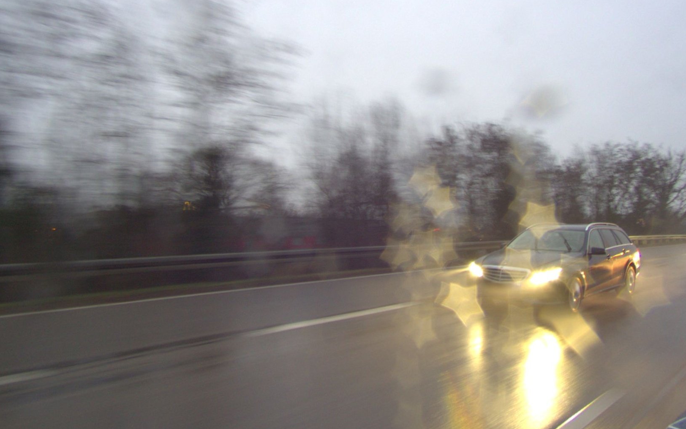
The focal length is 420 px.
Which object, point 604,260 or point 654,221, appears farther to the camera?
point 654,221

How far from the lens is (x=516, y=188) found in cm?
2531

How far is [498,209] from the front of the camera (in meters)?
21.5

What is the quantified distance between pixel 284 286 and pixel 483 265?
14.3 feet

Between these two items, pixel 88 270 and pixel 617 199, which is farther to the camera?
pixel 617 199

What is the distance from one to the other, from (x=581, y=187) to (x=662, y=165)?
13.8 meters

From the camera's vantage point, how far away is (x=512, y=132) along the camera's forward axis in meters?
24.6

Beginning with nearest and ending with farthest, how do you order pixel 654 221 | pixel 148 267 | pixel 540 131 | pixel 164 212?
1. pixel 148 267
2. pixel 164 212
3. pixel 540 131
4. pixel 654 221

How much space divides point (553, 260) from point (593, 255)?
113 centimetres

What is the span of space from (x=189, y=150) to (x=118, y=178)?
2393mm

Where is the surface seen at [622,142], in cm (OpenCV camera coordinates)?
(2547, -630, 3818)

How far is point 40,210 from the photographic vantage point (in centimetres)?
953

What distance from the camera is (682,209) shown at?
48809mm

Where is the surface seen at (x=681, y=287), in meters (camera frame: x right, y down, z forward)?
(7.78, 1.61, 9.58)

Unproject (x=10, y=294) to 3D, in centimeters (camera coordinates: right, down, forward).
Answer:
(-742, 172, 937)

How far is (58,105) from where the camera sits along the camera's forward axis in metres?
11.4

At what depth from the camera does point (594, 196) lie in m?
34.3

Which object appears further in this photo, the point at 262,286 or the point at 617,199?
the point at 617,199

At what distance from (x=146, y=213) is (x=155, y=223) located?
34cm

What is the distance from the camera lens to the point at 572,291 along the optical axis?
6636 millimetres

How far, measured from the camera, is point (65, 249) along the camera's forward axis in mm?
11320

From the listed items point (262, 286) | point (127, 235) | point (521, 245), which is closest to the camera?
point (521, 245)

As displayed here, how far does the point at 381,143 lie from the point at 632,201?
31494 millimetres
